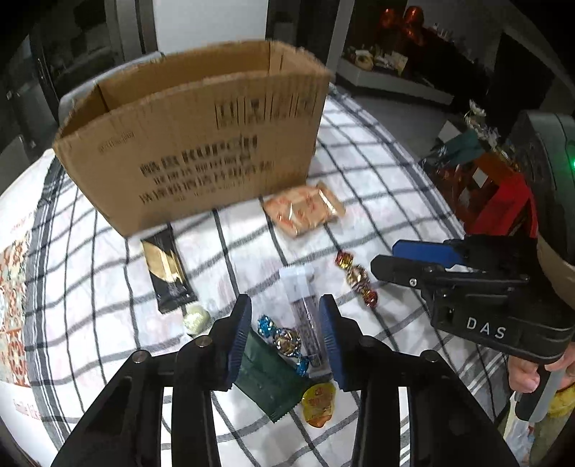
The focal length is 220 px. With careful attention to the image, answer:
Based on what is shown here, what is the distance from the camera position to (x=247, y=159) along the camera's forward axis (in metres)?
0.191

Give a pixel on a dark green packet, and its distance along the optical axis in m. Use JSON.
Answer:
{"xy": [266, 381], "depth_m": 0.164}

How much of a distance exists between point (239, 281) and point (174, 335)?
0.281 feet

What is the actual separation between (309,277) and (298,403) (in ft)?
0.406

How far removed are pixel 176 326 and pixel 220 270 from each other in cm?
7.2

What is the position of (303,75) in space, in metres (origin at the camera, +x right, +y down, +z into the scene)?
(0.014, -0.125, 0.128)

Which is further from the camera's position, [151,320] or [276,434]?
[151,320]

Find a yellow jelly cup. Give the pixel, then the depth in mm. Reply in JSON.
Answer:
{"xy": [318, 402], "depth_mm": 150}

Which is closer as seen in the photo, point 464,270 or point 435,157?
point 464,270

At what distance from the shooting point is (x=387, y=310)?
0.211 meters

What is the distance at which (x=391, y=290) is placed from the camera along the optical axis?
0.221m

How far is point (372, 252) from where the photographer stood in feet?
0.789

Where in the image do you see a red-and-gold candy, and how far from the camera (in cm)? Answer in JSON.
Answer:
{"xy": [356, 278], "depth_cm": 21.4}

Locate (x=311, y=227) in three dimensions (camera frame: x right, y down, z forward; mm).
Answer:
(27, -17, 228)

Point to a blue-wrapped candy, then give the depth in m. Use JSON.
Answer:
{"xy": [284, 340], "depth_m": 0.176}

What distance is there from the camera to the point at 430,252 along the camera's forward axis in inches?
5.53

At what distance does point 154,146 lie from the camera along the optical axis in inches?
5.36

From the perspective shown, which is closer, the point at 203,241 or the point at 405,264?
the point at 405,264

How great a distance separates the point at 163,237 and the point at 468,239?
0.287 metres

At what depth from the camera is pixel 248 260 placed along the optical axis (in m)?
0.222

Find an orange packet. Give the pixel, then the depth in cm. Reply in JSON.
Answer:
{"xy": [302, 210], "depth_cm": 21.8}

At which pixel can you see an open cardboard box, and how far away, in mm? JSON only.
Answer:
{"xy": [201, 144], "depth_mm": 155}

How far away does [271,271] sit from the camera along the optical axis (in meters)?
0.220
